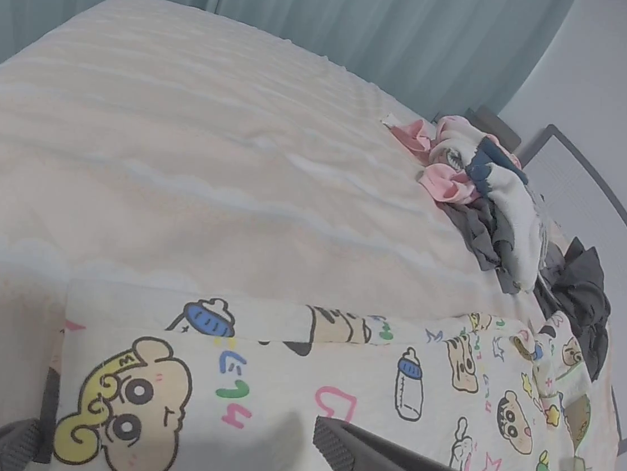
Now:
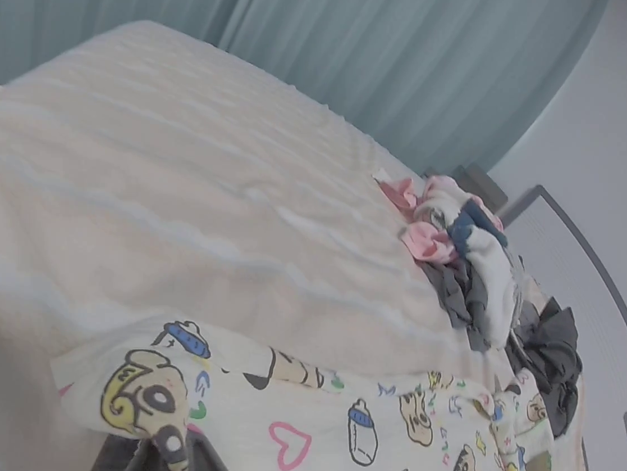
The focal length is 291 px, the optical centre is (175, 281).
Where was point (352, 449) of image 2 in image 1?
[399, 405]
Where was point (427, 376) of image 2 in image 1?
[468, 319]
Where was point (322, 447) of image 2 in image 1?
[368, 407]
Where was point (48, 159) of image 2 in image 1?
[38, 130]
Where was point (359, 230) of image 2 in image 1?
[376, 174]
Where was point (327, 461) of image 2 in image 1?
[374, 422]
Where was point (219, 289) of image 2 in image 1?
[235, 240]
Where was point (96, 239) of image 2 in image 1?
[95, 200]
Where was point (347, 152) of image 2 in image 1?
[353, 100]
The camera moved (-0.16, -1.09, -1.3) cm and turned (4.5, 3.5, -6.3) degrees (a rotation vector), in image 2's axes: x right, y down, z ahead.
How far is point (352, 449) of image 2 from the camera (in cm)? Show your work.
Same point in image 1: (399, 405)
Lens distortion: too large to triangulate
Estimated depth: about 12.2 cm
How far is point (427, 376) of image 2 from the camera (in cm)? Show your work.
Same point in image 1: (468, 319)
Lens distortion: too large to triangulate
Estimated depth: about 17.3 cm
